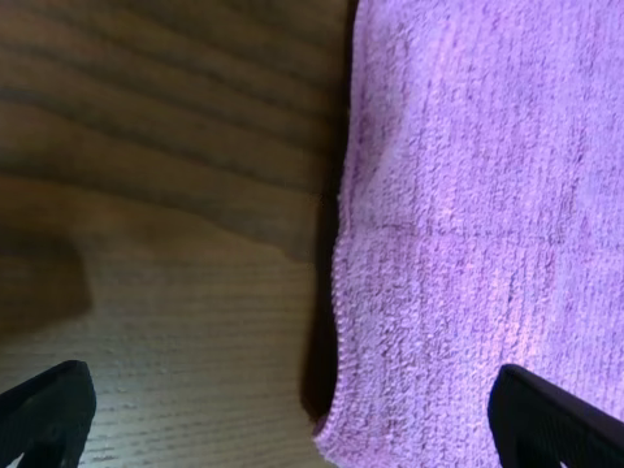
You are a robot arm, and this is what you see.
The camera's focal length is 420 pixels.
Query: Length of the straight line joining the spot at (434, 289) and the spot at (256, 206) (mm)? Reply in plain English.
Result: Between the spot at (434, 289) and the spot at (256, 206), the distance is 88 mm.
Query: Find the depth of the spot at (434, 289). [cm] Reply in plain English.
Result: From where the picture was taken, the spot at (434, 289) is about 18.0 cm away.
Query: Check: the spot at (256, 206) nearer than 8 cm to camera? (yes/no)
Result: no
